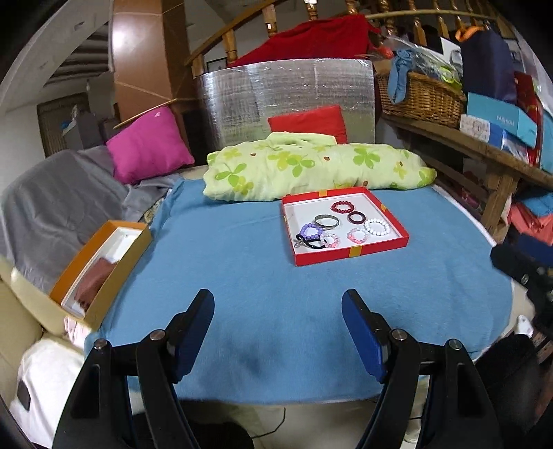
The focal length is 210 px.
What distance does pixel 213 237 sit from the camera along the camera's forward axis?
1.824 feet

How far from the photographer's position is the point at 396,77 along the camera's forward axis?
580 millimetres

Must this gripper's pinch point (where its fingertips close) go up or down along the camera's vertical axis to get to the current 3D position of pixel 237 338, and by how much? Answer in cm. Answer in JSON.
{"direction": "down", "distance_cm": 13.7}

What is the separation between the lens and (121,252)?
53.0 cm

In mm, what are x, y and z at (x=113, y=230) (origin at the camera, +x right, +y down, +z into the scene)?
(-560, -24, 575)

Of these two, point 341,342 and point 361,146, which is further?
point 361,146

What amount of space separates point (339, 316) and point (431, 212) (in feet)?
1.52

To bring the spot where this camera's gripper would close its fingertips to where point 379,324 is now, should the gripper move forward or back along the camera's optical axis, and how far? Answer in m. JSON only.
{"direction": "back", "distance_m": 0.052}

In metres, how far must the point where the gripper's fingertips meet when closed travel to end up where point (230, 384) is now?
0.27

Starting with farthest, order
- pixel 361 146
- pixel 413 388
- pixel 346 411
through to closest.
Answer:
pixel 361 146 → pixel 346 411 → pixel 413 388

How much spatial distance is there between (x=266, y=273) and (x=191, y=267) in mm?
188

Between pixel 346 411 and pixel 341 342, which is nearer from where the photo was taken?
pixel 341 342

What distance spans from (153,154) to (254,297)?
80.4 centimetres

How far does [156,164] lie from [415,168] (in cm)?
106.7

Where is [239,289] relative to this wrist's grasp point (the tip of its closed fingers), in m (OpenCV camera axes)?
(-0.072, 0.068, 0.270)

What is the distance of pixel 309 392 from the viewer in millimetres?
275

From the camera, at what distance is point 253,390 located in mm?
279

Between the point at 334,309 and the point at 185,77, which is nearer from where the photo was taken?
the point at 334,309

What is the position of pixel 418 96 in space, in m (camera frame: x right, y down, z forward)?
(0.597, -0.589, 0.592)

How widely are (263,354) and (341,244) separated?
28.3 cm

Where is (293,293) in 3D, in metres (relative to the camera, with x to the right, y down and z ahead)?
(0.031, 0.103, 0.379)

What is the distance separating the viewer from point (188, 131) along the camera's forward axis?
1.00 metres

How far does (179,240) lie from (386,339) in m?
0.60

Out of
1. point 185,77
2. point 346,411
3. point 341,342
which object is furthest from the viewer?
point 185,77

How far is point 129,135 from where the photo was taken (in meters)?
0.76

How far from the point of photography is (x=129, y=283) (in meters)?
0.45

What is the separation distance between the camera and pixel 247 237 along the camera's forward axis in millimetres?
534
